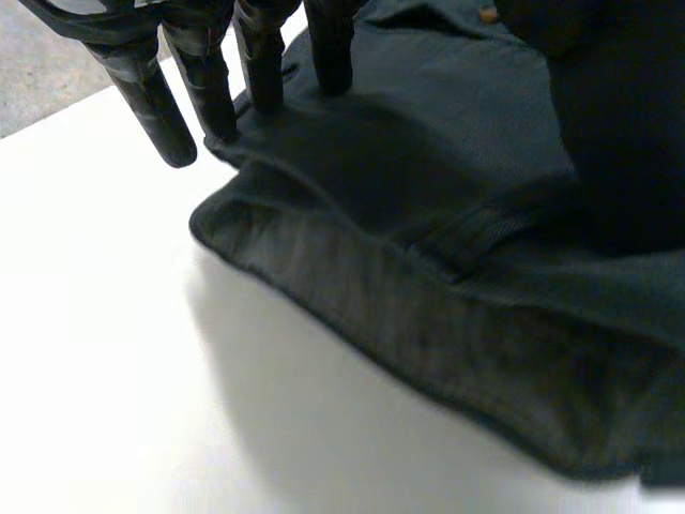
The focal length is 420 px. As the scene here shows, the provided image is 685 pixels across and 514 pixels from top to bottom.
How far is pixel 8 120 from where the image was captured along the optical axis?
526 mm

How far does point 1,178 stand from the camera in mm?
413

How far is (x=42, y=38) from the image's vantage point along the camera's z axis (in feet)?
1.67

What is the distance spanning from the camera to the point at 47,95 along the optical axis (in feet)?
1.76

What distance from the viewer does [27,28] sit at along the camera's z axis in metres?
0.50

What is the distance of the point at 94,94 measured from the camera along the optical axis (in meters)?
0.55
